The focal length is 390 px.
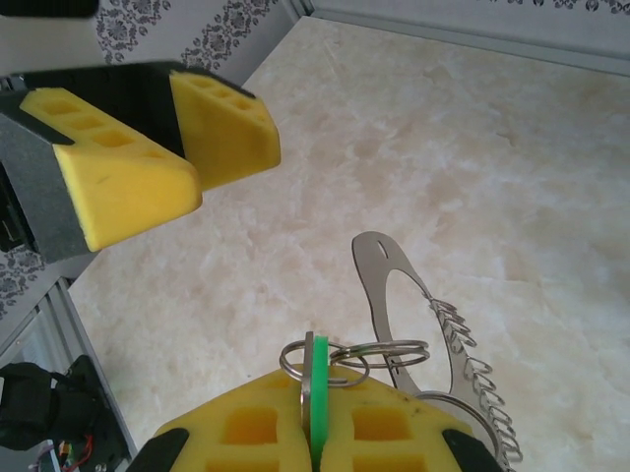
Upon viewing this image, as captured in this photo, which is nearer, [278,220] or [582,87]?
[582,87]

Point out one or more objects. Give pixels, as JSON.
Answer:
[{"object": "key", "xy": [320, 369]}, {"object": "keyring", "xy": [394, 296]}]

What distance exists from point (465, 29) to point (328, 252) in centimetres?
39.2

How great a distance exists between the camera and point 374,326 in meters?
0.424

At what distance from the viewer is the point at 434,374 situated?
14.82 inches

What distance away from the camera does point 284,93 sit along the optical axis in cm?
68.4

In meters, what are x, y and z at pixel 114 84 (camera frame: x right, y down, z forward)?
(-0.088, -0.069, 0.169)

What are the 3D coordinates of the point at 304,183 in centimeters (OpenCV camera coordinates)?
(-1.5, -8.3, 56.7)

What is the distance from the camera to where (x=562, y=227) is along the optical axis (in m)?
0.381

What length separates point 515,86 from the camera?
47.6 centimetres

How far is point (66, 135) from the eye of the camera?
11.3cm

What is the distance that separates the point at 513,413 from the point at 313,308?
0.232 metres

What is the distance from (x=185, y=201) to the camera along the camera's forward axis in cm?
12.3

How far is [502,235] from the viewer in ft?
1.328

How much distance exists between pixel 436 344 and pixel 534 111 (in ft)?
0.969

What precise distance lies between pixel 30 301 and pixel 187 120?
77.0cm

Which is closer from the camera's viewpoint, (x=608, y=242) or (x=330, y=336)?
(x=608, y=242)

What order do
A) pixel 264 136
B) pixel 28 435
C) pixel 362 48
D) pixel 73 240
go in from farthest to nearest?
pixel 362 48 > pixel 28 435 > pixel 264 136 > pixel 73 240
